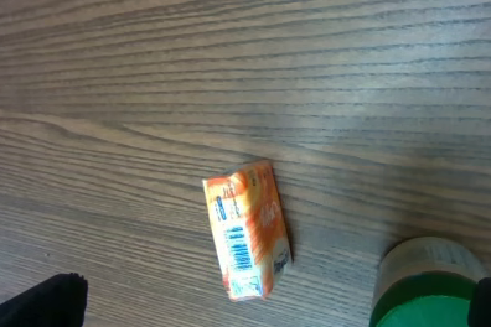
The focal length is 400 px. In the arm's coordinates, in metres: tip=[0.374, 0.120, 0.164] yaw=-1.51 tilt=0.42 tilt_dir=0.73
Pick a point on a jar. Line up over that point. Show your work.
Jar: pixel (430, 312)
Going straight down, the gripper lands at: (350, 178)
Offset right in the picture: about 0.043 m
Offset up in the picture: about -0.040 m
Picture right, in the arm's axes = (cos(yaw), sin(yaw)) = (cos(-1.51), sin(-1.51)) = (0.061, -0.998)
Picture up, in the arm's axes = (-sin(yaw), cos(yaw)) = (0.998, 0.061)
Move = offset right * picture right + offset up * picture up = 0.043 * (0.061, -0.998) + (-0.040) * (0.998, 0.061) = (-0.037, -0.045) m
Goal = tip + move = (0.374, 0.120) + (-0.037, -0.045) = (0.337, 0.075) m
Distance to move = sqrt((-0.037)^2 + (-0.045)^2) = 0.058 m
Lined up before moving (within 0.02 m)? 0.058 >= 0.02, so no
